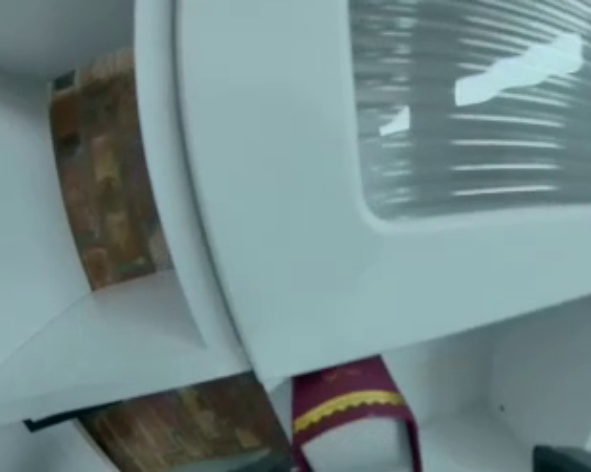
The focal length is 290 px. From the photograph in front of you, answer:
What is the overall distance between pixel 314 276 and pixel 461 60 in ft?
0.361

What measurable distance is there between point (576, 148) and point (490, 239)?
0.259 ft

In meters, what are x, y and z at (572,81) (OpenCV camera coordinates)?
(0.129, -0.094, 0.102)

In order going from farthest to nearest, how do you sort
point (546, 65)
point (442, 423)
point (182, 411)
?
1. point (182, 411)
2. point (442, 423)
3. point (546, 65)

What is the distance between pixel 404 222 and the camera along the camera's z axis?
0.112 meters

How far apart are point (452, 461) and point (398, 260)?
471 mm

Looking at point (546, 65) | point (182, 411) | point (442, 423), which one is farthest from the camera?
point (182, 411)

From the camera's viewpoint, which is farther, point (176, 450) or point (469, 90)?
point (176, 450)

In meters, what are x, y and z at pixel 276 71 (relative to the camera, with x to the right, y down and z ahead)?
(-0.009, -0.056, 0.102)

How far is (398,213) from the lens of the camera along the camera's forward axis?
0.114m

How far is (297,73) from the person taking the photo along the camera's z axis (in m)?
0.102

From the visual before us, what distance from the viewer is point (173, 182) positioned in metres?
0.123

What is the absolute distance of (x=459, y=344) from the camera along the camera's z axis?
403 mm

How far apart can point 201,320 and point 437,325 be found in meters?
0.109

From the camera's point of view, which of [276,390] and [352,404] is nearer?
[352,404]

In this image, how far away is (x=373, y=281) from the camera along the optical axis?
0.115m

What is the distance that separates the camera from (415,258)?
113 millimetres

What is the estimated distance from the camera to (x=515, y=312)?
11.7cm

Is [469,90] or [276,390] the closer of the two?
[469,90]

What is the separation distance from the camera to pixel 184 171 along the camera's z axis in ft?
0.397

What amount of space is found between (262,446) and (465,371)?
442 millimetres

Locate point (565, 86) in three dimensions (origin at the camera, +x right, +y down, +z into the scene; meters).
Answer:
(0.124, -0.089, 0.103)

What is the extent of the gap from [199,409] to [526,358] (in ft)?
1.892
